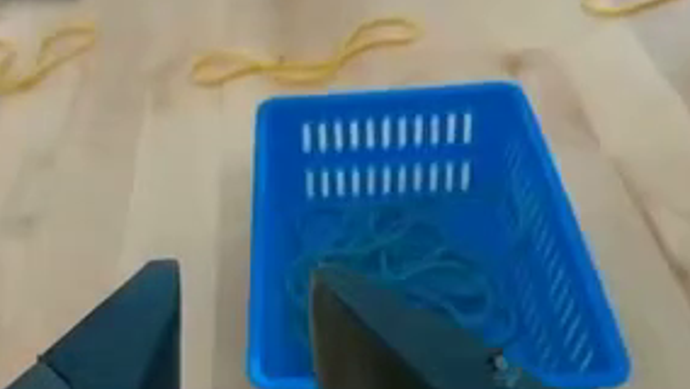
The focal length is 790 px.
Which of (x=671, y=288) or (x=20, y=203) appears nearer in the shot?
(x=671, y=288)

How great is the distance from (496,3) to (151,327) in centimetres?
46.7

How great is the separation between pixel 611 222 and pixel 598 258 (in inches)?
0.93

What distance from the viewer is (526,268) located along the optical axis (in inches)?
12.91

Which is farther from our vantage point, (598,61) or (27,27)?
(27,27)

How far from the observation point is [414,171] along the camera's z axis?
1.222 feet

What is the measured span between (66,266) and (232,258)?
7.9 centimetres

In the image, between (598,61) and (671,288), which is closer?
(671,288)

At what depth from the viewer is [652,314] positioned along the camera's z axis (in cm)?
33.7

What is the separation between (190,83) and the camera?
465 mm

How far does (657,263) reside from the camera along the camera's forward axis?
1.169 feet

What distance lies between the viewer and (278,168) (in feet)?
1.154

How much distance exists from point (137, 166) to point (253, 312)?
0.576ft

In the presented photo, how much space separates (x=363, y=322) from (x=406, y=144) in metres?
0.279

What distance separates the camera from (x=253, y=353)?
25.2 cm

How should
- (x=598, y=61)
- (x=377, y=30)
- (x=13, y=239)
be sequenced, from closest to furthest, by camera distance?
(x=13, y=239) < (x=598, y=61) < (x=377, y=30)

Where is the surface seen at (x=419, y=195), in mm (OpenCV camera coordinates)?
(31, 0, 376)

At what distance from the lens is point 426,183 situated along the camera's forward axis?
376 millimetres

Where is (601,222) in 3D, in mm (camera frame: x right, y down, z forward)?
(108, 12, 375)

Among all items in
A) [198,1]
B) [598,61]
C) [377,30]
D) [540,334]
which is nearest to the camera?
[540,334]

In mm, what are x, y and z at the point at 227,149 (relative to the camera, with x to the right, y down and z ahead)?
(-64, -24, 418)

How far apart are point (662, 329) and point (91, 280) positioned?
0.773ft

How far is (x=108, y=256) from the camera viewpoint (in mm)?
362
